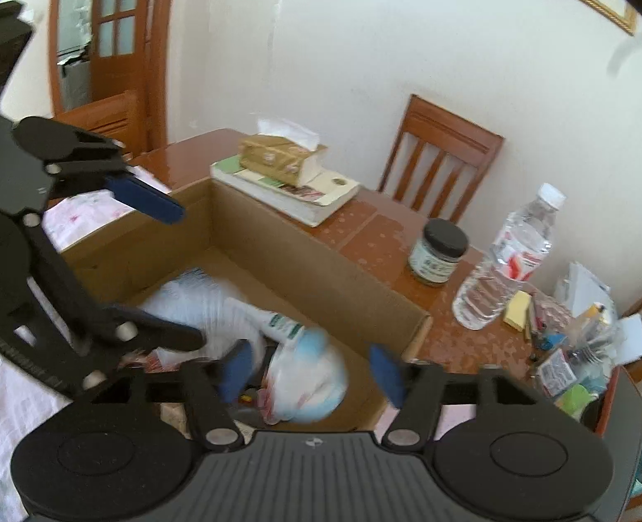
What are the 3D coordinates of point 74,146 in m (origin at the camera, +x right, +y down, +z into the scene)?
(-0.136, -0.066, 0.121)

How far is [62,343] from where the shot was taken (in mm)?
73

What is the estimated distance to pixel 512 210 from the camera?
1.01m

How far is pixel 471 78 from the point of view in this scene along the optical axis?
871mm

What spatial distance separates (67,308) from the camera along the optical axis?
8.1 centimetres

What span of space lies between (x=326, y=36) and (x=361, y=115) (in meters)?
0.40

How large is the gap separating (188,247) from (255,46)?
4.628 feet

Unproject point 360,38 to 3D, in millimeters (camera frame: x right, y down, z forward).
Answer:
(165, -904, 1004)

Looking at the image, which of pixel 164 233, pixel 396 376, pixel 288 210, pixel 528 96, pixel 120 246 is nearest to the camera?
pixel 396 376

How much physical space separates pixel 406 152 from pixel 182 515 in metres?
1.25

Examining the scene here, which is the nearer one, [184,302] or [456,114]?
[184,302]

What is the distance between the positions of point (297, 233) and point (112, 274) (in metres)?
0.20

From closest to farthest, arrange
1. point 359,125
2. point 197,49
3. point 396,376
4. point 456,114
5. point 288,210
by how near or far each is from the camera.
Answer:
point 396,376 → point 288,210 → point 456,114 → point 359,125 → point 197,49

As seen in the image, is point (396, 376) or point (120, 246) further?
point (120, 246)

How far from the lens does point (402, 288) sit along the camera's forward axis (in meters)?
0.42

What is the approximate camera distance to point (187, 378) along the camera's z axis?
0.255 ft

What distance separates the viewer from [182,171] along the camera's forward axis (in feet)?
1.77

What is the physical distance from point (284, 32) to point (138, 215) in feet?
4.43

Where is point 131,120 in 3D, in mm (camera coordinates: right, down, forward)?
(-440, -336, 567)

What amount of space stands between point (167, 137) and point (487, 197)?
2.07 m

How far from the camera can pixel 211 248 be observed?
396 mm

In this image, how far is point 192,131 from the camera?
183.0 cm

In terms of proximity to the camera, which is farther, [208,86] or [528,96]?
[208,86]
